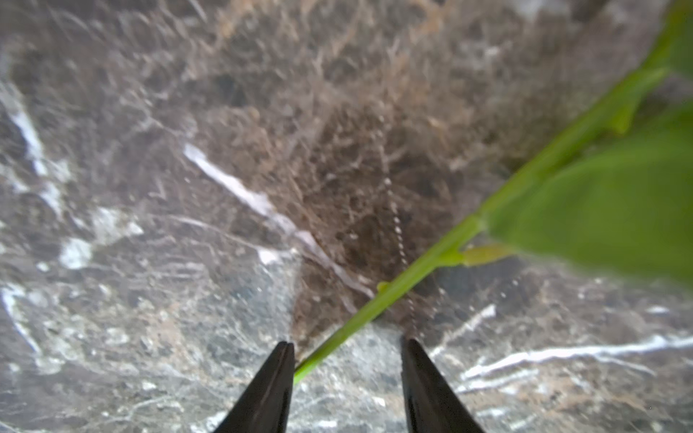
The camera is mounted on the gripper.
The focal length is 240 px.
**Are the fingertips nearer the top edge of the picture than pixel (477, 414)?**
yes

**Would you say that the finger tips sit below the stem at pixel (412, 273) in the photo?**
yes

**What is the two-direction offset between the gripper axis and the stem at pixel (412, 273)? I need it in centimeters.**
right 2.4 centimeters, then up 3.2 centimeters

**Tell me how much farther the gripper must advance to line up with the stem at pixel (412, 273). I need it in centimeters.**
0.7 centimeters

